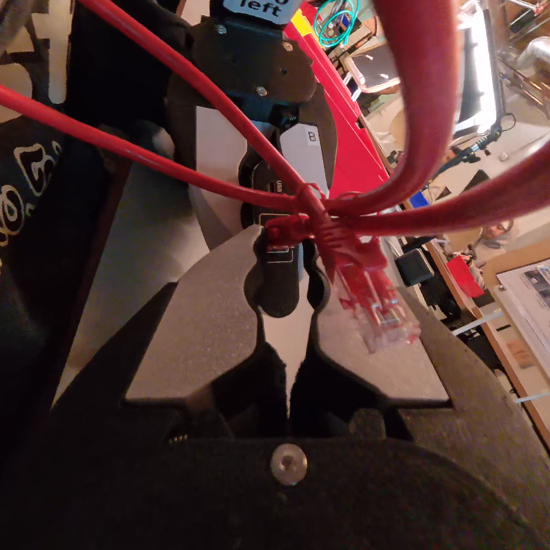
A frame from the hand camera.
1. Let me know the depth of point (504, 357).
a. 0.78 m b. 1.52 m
b.
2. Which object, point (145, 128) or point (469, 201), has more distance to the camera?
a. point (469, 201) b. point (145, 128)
b.
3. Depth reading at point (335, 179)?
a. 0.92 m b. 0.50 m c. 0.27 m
b.
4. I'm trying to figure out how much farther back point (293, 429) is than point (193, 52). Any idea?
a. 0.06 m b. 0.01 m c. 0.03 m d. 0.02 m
a.
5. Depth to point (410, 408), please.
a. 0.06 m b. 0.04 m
a.
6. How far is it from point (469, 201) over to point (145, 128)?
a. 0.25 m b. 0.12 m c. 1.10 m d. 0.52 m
a.
